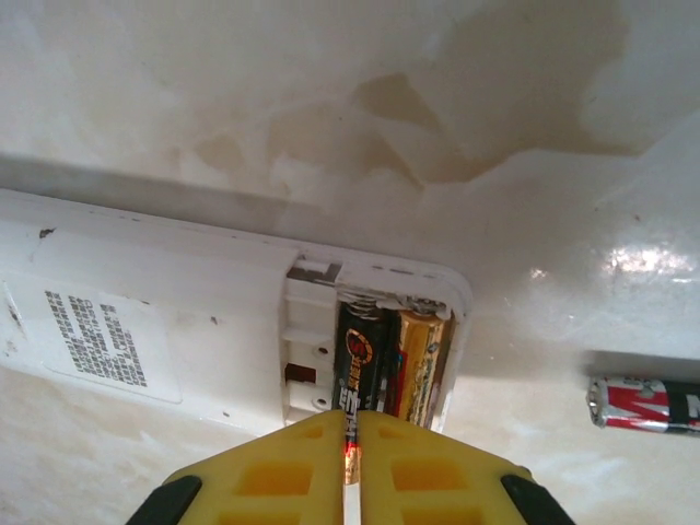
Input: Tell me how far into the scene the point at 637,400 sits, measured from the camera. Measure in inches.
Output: The depth is 3 inches.
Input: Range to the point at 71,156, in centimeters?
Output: 10 centimeters or so.
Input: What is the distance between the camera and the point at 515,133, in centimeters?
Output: Maybe 7 centimeters.
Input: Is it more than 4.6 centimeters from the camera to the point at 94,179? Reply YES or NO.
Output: YES
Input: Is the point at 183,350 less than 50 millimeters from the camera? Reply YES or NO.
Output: NO
